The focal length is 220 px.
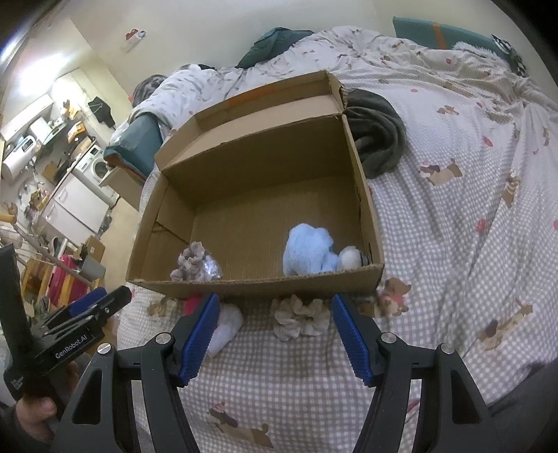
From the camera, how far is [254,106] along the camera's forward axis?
1.193 feet

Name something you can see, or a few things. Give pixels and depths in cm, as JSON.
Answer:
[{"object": "dark grey garment", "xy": [377, 139], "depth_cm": 27.1}, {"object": "beige scrunchie", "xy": [300, 315], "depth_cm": 20.4}]

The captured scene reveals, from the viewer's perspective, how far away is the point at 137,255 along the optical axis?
24.4cm

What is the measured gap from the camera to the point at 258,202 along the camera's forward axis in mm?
329

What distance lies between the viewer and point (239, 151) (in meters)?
0.266

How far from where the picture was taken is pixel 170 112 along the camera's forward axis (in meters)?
0.644

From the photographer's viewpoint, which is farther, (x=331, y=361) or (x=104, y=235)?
(x=104, y=235)

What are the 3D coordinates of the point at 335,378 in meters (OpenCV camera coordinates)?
(0.052, 0.123, 0.159)

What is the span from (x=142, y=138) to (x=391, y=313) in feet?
2.541

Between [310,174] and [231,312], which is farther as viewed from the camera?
[310,174]

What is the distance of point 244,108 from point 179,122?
45.3 centimetres

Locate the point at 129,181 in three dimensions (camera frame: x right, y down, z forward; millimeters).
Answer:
(-688, -279, 796)

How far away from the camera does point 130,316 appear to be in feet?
1.033

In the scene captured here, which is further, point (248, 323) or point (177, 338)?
point (248, 323)

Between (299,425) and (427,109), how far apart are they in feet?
1.834

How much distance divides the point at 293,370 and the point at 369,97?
40.4 cm

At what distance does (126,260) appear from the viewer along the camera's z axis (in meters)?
1.394

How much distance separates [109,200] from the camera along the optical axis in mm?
2177
